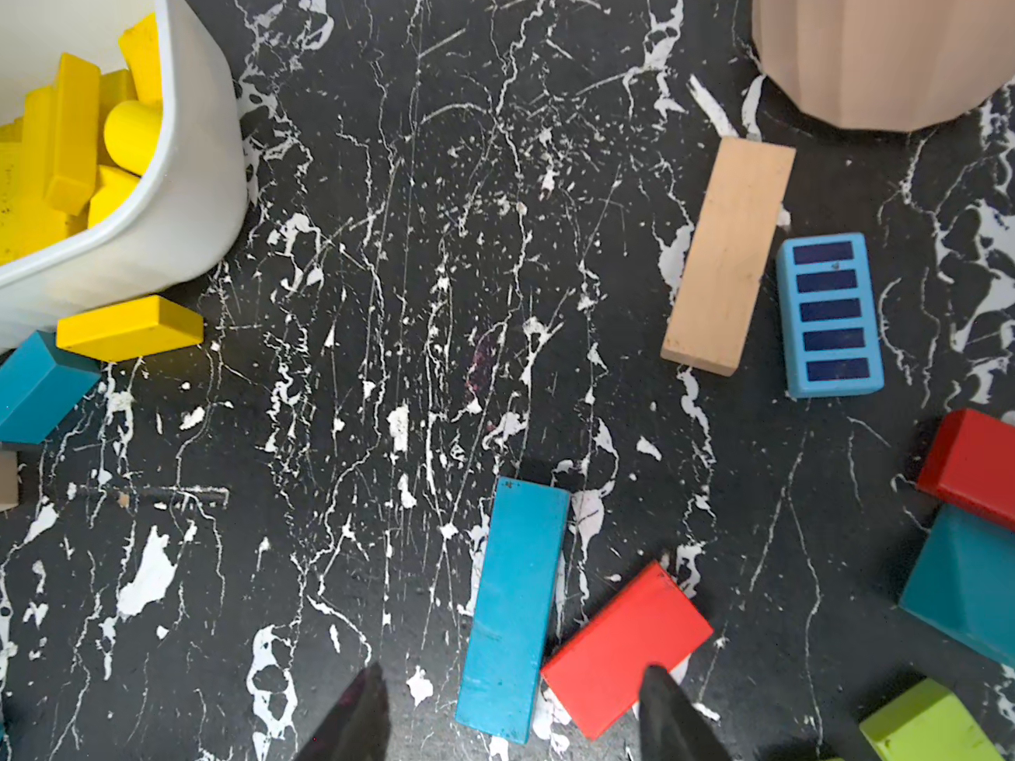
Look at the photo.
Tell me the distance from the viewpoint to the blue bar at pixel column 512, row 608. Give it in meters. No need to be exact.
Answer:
0.20
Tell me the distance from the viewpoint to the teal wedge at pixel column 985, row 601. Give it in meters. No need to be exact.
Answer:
0.16
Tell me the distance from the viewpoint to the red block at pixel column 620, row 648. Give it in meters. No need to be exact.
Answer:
0.19
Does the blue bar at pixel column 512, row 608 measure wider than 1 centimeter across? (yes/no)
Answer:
Yes
